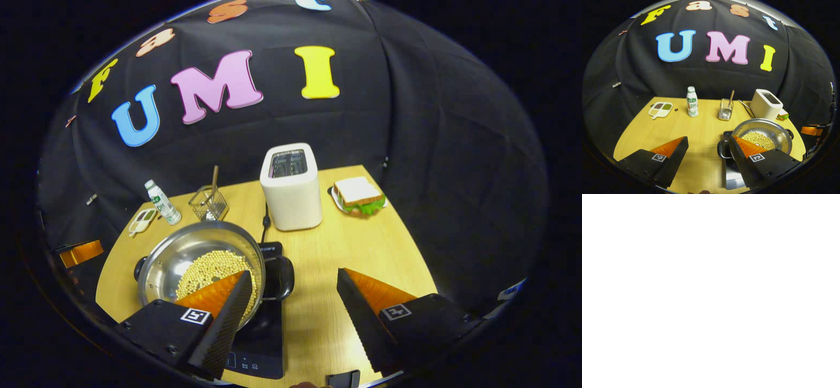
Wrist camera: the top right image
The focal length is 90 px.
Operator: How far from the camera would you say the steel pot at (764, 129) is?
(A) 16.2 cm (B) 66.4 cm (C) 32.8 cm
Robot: C
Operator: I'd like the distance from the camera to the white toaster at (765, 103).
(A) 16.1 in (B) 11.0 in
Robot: A
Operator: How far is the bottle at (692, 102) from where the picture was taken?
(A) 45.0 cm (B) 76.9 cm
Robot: A
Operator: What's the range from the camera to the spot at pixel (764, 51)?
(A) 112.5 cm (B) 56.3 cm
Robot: B
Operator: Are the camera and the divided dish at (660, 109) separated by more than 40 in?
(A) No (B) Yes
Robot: A
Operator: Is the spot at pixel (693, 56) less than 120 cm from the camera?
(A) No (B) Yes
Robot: B
